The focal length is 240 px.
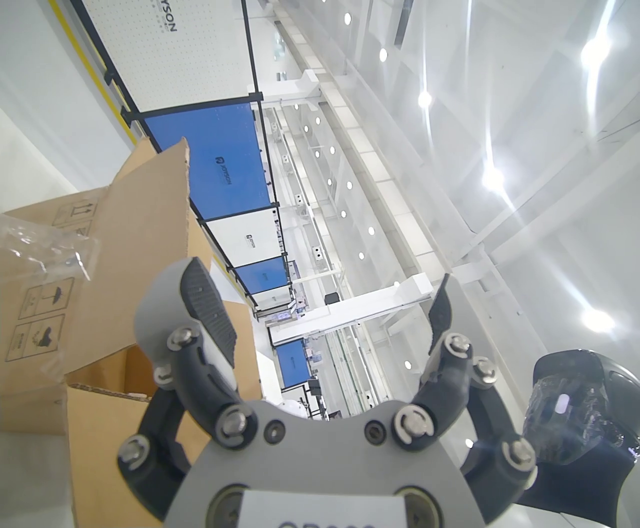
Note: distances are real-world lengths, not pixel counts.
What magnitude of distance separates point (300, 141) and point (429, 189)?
16.548ft

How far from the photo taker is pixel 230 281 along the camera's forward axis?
435.2 cm

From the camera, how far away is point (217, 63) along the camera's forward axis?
1790mm

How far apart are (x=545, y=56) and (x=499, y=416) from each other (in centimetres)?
473.2

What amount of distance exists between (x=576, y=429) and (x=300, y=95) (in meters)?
8.567

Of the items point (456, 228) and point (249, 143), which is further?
point (456, 228)

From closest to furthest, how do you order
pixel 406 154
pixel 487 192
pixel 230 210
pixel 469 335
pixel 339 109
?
pixel 469 335 → pixel 230 210 → pixel 487 192 → pixel 406 154 → pixel 339 109

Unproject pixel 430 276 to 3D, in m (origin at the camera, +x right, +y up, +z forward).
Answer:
(2.230, -0.284, 5.124)

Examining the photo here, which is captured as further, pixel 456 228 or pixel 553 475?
pixel 456 228

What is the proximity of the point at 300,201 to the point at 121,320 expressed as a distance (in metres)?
7.762

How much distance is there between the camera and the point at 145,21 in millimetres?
1459

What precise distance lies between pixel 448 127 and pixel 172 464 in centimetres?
549.6

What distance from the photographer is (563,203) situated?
3.043 metres

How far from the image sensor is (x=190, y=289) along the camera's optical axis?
0.093 m

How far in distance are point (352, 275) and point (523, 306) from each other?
14.456ft

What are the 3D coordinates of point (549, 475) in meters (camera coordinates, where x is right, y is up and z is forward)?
(0.356, -0.340, 0.334)

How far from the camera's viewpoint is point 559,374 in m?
0.410

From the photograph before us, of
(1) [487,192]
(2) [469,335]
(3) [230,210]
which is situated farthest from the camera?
(1) [487,192]

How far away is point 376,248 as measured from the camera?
667.5cm

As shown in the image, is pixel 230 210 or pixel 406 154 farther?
pixel 406 154

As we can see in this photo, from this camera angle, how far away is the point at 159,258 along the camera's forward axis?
206 mm

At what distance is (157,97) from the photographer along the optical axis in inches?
72.91

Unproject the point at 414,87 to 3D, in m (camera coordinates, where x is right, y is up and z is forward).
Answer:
(1.770, 3.597, 4.724)
